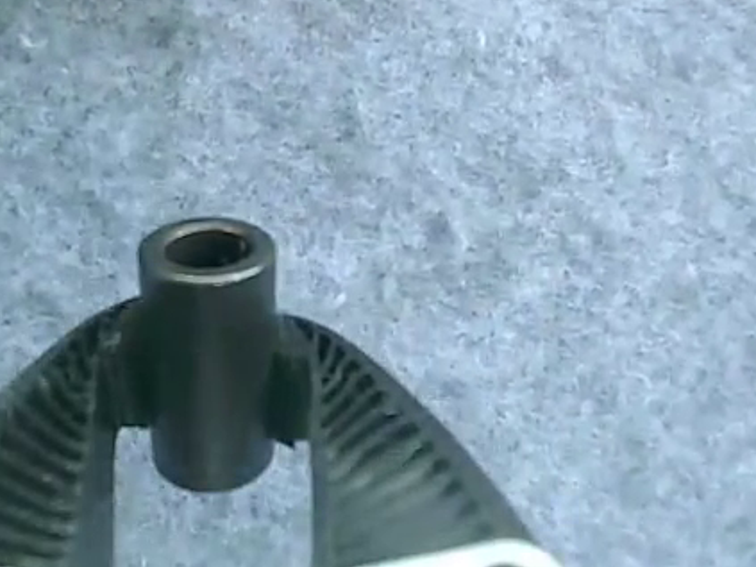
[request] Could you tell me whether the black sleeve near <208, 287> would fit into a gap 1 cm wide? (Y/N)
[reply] N
